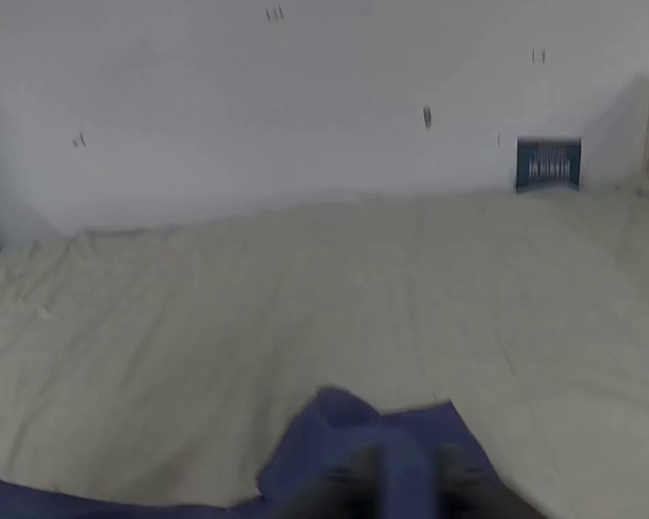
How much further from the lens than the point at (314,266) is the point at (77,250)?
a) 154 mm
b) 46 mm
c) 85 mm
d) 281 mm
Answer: d
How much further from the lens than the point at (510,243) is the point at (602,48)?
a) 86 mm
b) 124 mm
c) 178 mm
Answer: b
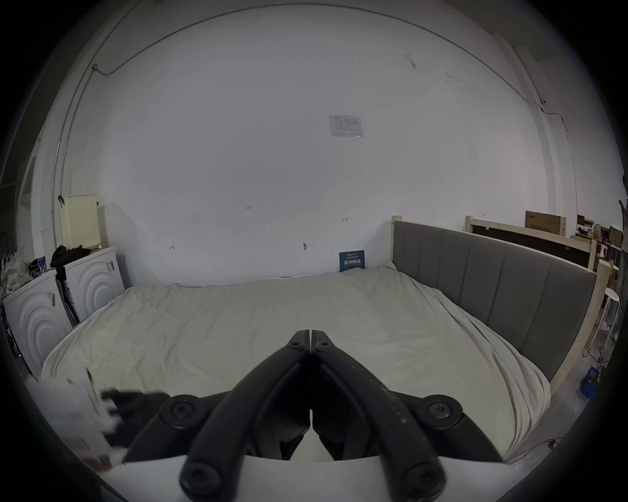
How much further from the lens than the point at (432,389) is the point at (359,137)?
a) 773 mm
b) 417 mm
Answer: a
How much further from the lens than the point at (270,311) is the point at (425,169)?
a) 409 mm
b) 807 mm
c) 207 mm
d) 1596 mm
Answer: a
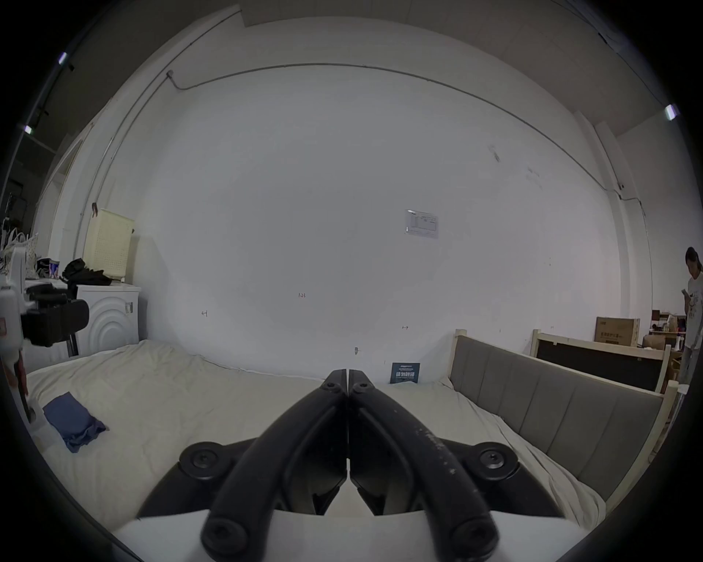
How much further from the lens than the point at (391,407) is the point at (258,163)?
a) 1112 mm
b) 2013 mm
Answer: a
